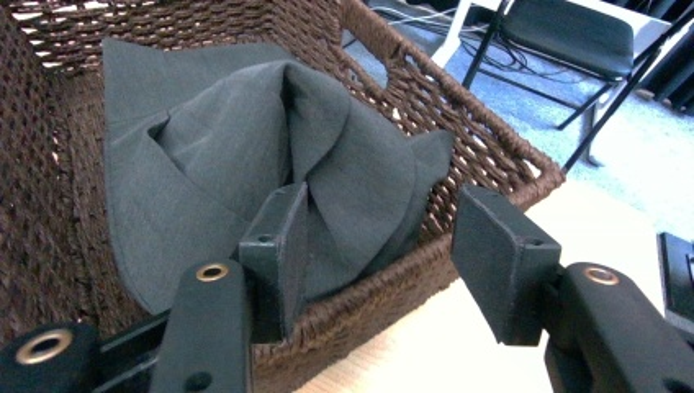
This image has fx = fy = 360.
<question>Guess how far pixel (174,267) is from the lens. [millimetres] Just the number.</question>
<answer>176</answer>
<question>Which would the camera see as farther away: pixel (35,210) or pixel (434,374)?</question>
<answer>pixel (434,374)</answer>
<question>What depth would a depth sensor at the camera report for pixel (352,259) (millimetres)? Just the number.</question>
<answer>215</answer>
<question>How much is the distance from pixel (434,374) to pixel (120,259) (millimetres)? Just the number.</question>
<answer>206</answer>
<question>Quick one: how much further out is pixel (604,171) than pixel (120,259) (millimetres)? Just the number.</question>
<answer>1156</answer>
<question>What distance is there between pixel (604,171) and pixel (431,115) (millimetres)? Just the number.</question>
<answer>1415</answer>
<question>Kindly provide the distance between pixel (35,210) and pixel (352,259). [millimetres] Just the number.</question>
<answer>184</answer>
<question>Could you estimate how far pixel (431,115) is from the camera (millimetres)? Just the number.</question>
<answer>271</answer>
